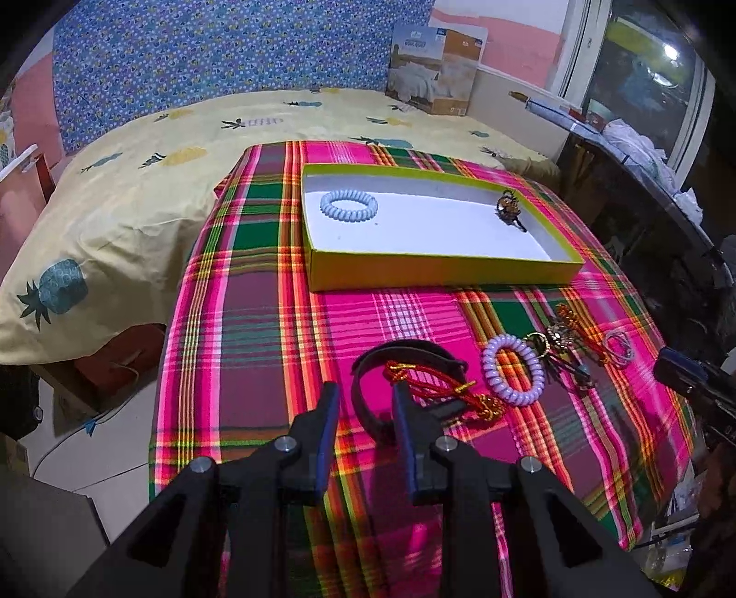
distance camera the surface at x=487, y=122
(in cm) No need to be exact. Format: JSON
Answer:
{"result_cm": 117}
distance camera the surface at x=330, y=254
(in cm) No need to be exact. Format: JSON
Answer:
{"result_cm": 17}
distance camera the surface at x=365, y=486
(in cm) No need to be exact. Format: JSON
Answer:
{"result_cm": 12}
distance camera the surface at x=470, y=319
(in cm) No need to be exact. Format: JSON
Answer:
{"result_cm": 19}
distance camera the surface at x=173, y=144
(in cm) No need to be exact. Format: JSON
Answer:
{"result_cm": 53}
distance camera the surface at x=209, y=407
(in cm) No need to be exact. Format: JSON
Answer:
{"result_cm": 13}
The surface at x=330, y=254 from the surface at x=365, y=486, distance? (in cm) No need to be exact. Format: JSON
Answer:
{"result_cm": 13}
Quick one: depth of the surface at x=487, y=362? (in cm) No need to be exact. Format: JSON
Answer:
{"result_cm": 17}
